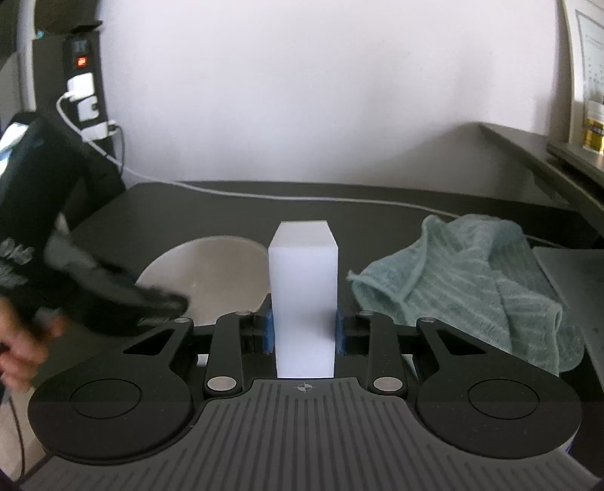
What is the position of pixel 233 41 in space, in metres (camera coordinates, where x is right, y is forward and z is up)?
(-0.137, 0.413, 0.369)

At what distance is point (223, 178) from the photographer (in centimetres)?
57.8

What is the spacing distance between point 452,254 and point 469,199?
0.24m

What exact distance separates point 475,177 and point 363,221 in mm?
259

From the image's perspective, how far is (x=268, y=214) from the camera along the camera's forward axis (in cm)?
42.4

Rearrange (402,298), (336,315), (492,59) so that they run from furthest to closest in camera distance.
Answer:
(492,59), (402,298), (336,315)

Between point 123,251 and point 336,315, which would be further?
point 123,251

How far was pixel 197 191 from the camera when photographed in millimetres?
515

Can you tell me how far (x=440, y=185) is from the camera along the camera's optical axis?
0.48 meters

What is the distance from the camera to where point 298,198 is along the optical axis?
460mm

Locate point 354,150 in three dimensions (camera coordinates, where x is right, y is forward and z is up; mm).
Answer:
(87, 487, 163)

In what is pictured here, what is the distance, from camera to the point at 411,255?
28.6 cm

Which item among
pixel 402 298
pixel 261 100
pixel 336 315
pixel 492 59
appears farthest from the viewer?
pixel 261 100

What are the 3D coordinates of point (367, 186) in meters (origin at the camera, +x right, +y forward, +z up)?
(0.110, 0.495, 0.097)

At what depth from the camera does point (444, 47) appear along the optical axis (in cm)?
33.7

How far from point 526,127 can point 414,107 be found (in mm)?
218

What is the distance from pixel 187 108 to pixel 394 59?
417mm

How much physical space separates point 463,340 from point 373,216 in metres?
0.34

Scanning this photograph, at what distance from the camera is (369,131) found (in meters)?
0.46

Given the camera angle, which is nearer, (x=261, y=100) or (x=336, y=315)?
(x=336, y=315)

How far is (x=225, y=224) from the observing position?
400 millimetres

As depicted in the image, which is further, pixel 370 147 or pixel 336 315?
pixel 370 147

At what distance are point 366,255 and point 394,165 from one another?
238mm
